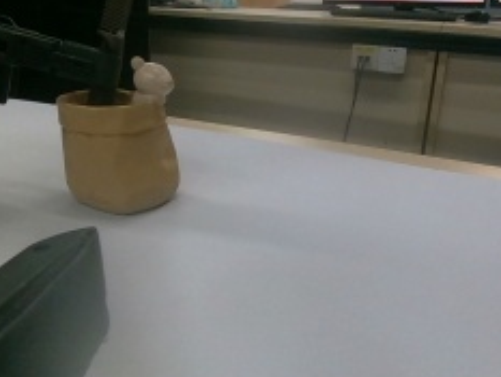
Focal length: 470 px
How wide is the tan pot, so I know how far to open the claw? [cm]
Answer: 7.4
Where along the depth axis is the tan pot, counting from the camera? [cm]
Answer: 31.7
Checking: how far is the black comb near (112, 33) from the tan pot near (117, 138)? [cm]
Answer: 7.7
